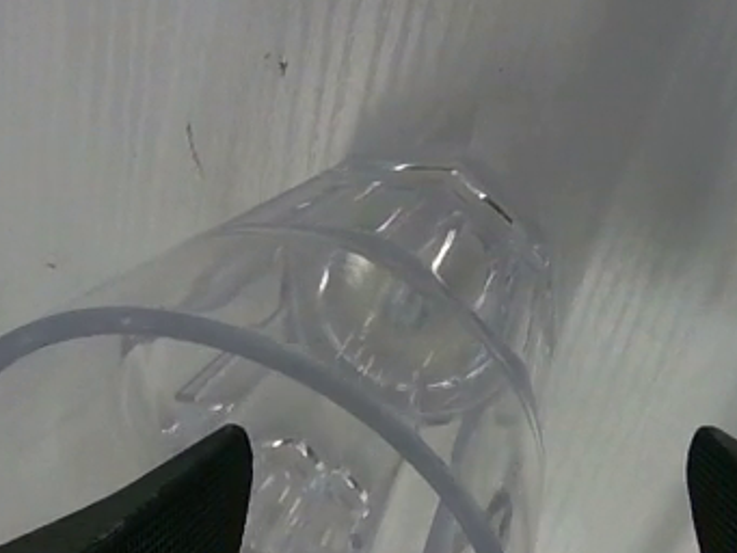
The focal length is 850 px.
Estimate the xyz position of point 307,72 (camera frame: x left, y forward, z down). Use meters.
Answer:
(0.011, 0.175, -0.040)

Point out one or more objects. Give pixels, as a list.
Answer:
- clear cup (422, 288)

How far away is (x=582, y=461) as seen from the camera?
18.8cm

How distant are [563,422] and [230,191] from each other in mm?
89

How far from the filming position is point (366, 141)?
17.6cm

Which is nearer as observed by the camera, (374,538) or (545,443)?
(545,443)

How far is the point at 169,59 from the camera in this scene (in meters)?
0.185

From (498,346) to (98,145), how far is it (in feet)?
0.325

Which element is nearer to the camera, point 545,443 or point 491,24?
point 491,24

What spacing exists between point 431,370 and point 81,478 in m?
0.118

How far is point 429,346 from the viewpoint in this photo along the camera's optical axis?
0.187 meters

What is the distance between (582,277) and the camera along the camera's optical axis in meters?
0.170

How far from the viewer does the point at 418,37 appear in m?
0.164

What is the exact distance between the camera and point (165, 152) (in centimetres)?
19.5

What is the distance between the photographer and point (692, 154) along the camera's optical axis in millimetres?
153

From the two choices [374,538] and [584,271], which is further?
[374,538]

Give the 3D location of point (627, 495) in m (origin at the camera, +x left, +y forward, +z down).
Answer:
(-0.060, 0.188, 0.051)

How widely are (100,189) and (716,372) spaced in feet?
0.468
